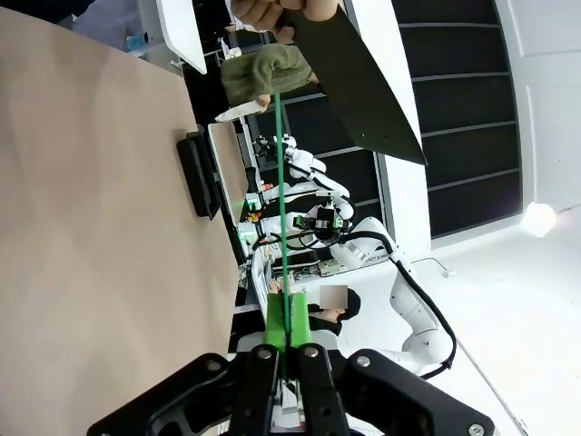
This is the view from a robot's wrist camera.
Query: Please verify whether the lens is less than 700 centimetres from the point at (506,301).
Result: Yes
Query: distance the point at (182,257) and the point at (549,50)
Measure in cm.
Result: 578.5 centimetres
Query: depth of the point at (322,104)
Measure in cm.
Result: 455.3 centimetres
